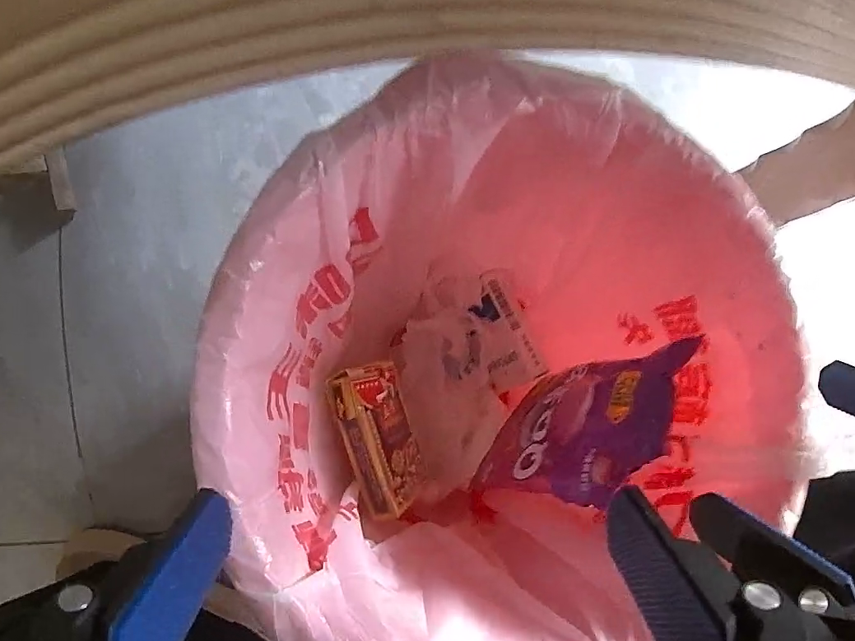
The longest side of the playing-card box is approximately 0.092 m.
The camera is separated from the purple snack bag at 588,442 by 0.254 m.
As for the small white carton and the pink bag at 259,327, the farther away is the small white carton.
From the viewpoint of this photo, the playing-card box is 0.291 m away.
